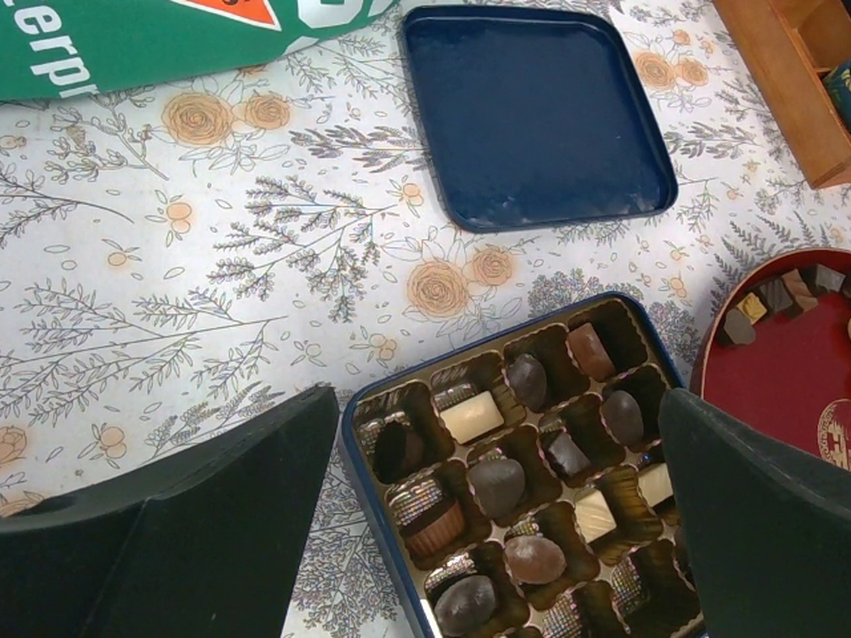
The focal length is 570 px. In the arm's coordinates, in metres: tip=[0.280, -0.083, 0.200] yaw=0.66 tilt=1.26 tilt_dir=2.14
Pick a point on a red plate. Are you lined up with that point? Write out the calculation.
Red plate: at (779, 382)
Going straight down, the gripper lands at: (412, 470)
Error right in the image ≈ 0.268 m
Error up in the image ≈ 0.078 m
Image right, in the arm's axes = (cos(yaw), sin(yaw)) = (cos(0.66), sin(0.66)) = (0.790, 0.613)
Image up, in the arm's axes = (-sin(yaw), cos(yaw)) = (-0.613, 0.790)
Move = error right × image right + error up × image up = 0.268 × (0.790, 0.613) + 0.078 × (-0.613, 0.790) = (0.164, 0.226) m
New position = tip + move = (0.280, -0.083) + (0.164, 0.226) = (0.444, 0.143) m
Length of the move = √(0.164² + 0.226²) = 0.279 m
Lined up (within 0.02 m)? 0.279 ≥ 0.02, so no
